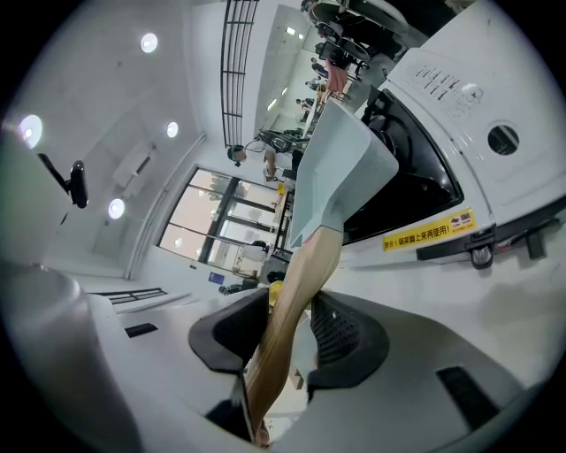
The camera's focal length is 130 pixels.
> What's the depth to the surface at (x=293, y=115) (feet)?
13.7 ft
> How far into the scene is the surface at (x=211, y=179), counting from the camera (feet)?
14.6 ft
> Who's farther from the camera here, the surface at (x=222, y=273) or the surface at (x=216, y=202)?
the surface at (x=216, y=202)
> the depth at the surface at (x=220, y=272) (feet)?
11.6 ft
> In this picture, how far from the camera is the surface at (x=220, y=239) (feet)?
12.9 ft
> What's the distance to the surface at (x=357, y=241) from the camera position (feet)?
0.5 ft
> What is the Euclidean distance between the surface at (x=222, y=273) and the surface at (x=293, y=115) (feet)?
19.6 ft
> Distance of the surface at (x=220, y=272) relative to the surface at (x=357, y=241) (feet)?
13.7 ft
